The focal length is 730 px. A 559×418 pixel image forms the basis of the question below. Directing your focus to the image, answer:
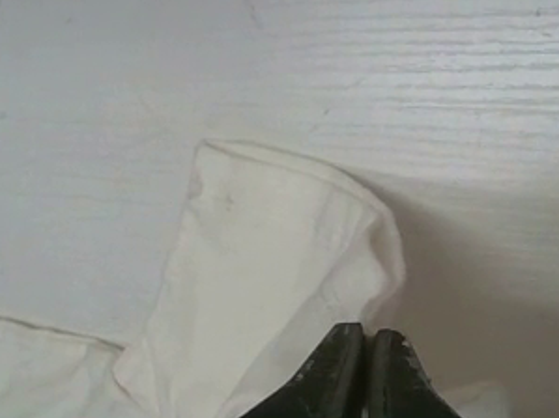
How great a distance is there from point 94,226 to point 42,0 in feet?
0.292

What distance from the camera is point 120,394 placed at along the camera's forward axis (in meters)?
0.308

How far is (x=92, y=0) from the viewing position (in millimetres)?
296

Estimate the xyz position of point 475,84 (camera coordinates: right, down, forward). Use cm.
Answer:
(6.4, -4.1, 23.6)

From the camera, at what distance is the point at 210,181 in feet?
0.919

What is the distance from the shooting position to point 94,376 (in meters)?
0.313

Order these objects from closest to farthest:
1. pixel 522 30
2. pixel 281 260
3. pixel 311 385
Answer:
pixel 311 385
pixel 522 30
pixel 281 260

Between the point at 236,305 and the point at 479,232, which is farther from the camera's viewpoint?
the point at 236,305

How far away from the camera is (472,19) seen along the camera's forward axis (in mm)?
235

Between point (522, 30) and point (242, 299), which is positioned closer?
point (522, 30)

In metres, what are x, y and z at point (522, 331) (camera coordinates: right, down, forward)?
(0.082, 0.041, 0.236)

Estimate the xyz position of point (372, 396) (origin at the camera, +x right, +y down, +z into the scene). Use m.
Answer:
(0.013, 0.027, 0.102)

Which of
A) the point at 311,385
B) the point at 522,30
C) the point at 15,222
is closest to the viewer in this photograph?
the point at 311,385

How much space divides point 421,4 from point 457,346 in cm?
11.6

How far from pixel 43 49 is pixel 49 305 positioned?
0.103 meters

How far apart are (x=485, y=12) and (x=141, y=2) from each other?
128 mm

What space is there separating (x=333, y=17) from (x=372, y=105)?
0.108 ft

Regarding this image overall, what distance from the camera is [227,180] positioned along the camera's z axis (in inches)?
10.88

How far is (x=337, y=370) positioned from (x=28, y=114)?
0.776 feet

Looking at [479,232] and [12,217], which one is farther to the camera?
[12,217]

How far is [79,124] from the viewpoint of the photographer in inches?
11.97

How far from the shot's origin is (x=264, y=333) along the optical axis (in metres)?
0.268

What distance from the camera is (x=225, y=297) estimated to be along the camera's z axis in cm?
27.7
